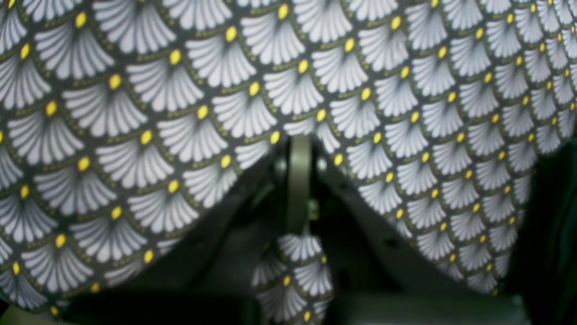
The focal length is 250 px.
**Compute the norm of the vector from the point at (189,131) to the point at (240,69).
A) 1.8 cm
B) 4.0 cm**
B

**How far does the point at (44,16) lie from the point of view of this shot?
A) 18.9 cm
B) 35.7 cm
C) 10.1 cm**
C

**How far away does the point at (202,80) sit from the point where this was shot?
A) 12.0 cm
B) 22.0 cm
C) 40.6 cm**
A

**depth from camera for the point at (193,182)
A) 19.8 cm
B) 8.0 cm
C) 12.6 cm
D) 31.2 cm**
C

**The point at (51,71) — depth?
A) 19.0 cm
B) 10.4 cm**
B

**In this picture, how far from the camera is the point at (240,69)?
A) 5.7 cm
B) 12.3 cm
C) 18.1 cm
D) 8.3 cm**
B

